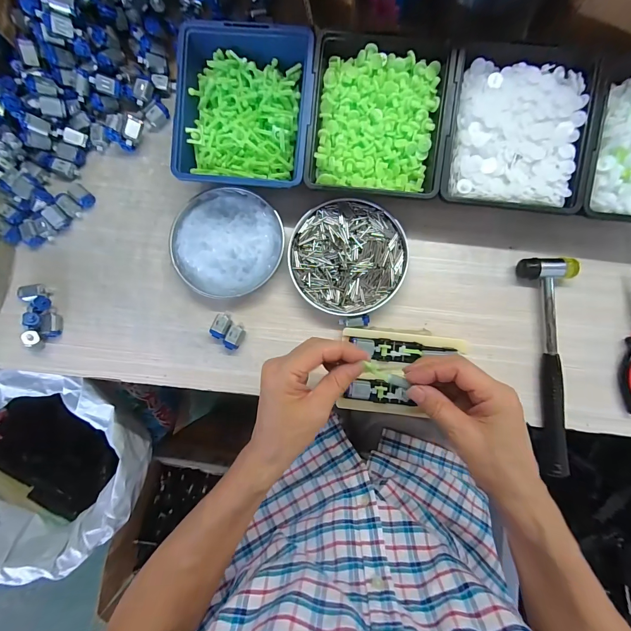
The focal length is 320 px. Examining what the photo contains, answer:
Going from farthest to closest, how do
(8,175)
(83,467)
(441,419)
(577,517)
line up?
(83,467)
(577,517)
(8,175)
(441,419)

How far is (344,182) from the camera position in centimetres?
35.6

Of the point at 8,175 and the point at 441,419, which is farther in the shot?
the point at 8,175

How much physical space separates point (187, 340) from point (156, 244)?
0.127 meters

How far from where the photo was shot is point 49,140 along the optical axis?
0.398 metres

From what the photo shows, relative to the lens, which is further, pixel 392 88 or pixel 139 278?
pixel 139 278

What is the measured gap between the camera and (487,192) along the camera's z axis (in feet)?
1.121

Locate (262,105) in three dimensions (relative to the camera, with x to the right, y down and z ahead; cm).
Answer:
(-6.0, -23.9, 36.6)

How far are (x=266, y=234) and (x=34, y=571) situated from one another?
26.02 inches

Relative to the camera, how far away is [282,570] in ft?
0.963

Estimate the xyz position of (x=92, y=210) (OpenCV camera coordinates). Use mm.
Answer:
(-282, -133, 407)

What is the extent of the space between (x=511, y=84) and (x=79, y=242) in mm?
527

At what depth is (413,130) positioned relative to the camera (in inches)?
13.59

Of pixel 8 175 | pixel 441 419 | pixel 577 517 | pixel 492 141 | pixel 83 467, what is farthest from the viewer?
pixel 83 467

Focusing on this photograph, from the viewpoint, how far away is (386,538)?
33.8 cm

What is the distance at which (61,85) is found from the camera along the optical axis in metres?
0.386

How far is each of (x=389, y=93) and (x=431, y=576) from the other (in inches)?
19.08

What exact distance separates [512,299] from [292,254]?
0.264m

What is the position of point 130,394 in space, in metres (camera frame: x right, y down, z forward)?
(-0.367, 0.157, 0.636)

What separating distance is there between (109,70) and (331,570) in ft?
2.040

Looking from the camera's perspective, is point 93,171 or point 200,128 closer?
point 200,128

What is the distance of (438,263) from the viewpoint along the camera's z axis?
38.3cm

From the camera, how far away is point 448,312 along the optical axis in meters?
0.382
